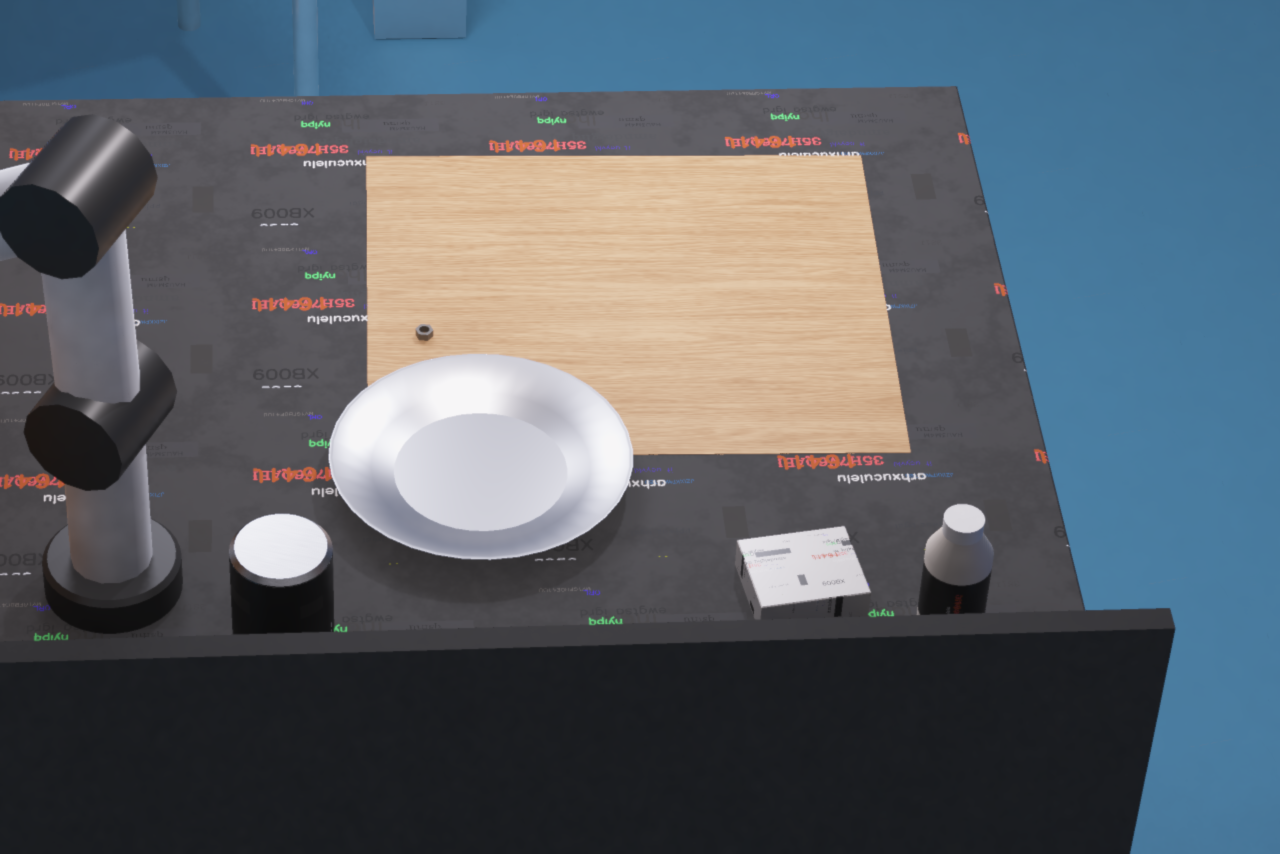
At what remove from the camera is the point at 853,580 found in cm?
272.1

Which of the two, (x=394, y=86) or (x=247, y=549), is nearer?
(x=247, y=549)

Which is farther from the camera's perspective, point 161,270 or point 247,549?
point 161,270

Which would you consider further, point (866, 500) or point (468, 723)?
point (866, 500)

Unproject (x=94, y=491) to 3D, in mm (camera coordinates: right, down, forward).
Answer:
(-391, 46, 2610)

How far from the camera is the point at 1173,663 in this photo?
3749 mm

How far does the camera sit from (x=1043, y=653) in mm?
2512

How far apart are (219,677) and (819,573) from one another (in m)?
0.499

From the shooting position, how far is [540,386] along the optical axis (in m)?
2.883

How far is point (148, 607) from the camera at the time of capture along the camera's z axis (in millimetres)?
2673

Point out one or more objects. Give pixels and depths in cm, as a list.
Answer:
- box (803, 575): 272.2 cm
- plate (480, 456): 283.6 cm

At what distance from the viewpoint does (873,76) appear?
4479 mm

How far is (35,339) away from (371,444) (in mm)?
303

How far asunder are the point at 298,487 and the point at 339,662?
371 mm

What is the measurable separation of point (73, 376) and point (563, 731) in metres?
0.422

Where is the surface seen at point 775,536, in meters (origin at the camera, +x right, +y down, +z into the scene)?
(0.102, 0.083, 2.752)

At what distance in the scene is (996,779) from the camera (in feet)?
8.515

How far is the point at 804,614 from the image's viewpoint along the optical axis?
2.711 m
